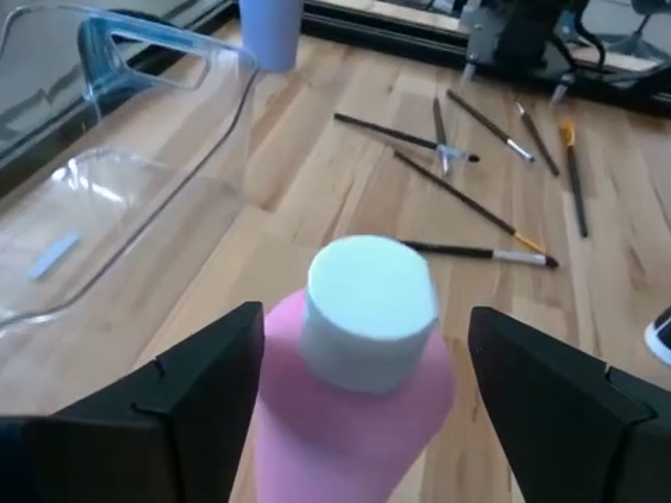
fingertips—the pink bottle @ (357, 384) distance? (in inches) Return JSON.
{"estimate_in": 0.7}
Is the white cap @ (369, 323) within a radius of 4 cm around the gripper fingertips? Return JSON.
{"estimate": true}
